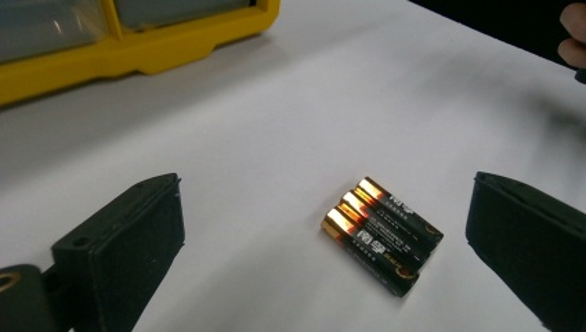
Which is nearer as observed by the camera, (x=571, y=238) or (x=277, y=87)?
(x=571, y=238)

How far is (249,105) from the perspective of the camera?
209mm

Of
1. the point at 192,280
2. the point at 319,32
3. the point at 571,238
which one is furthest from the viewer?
the point at 319,32

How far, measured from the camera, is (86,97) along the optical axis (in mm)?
187

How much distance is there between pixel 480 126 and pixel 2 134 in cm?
31.5

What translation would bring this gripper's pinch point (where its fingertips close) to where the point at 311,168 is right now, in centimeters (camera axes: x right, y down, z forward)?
(0.1, -0.6, 6.7)

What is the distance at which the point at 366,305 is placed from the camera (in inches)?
5.24

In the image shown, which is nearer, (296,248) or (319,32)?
(296,248)

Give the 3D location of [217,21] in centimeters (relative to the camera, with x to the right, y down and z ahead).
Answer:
(-5.8, -11.1, 23.0)

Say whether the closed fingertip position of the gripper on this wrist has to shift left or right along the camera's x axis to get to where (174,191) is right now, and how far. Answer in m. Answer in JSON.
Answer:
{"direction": "left", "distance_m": 0.043}

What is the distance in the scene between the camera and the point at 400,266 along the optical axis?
0.452ft

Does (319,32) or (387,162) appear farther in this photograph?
(319,32)

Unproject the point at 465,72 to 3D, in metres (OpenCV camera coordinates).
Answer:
(0.169, -0.092, 0.294)

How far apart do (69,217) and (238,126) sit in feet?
0.331

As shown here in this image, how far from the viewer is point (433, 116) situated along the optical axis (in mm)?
237

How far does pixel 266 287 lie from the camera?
13.1 centimetres

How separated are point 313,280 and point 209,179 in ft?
0.247

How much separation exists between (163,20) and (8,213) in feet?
0.490

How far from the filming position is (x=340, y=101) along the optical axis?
230 millimetres

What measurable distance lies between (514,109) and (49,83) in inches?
13.74

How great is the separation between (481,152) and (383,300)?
0.476 feet

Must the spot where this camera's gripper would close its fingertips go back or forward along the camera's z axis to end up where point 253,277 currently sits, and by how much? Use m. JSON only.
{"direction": "forward", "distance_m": 0.019}

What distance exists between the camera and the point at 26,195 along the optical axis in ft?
0.458

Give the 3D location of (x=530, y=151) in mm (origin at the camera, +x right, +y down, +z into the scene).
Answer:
(182, -11, 229)

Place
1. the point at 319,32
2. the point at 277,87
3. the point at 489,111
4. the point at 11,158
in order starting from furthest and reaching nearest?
the point at 319,32 > the point at 489,111 > the point at 277,87 > the point at 11,158

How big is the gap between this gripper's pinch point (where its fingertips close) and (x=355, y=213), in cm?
4.9

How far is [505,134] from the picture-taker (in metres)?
0.238
